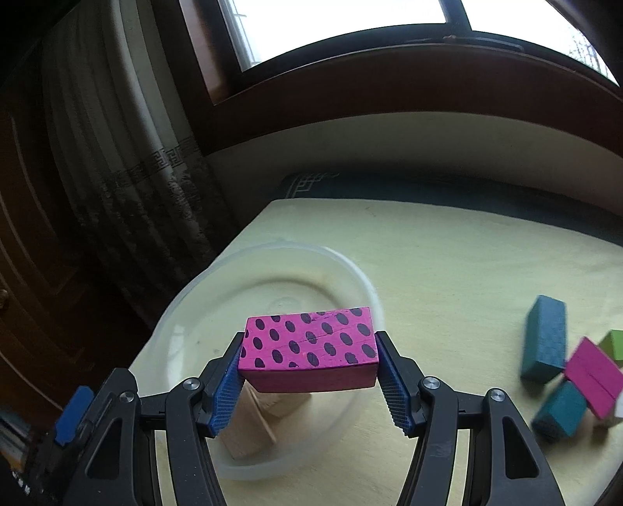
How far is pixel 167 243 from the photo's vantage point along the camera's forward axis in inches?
21.06

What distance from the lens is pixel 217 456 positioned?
0.124 m

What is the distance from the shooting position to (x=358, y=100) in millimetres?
308

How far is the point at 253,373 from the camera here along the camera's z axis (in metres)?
0.092

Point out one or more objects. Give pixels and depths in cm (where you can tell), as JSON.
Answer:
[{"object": "clear bowl", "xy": [195, 288]}, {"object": "desk", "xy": [448, 253], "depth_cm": 22.0}, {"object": "block", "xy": [310, 348], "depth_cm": 9.4}]

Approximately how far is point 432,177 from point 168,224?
1.918 feet

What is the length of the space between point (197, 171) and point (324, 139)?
12.18 inches

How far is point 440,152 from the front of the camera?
0.991 feet

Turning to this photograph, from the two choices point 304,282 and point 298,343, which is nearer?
point 298,343

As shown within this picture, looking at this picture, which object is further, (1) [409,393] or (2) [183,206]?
(2) [183,206]

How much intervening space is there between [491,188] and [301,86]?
352 mm

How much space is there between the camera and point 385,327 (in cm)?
18.4

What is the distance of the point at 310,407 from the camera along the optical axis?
0.496 feet

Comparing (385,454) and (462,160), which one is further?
(462,160)

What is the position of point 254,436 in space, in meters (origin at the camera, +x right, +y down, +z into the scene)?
(-0.039, 0.110, 0.127)

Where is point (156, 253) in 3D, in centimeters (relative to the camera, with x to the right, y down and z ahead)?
(-40.9, -4.4, 53.0)

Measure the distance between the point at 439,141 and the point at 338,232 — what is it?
222 mm

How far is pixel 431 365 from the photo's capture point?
0.149 meters
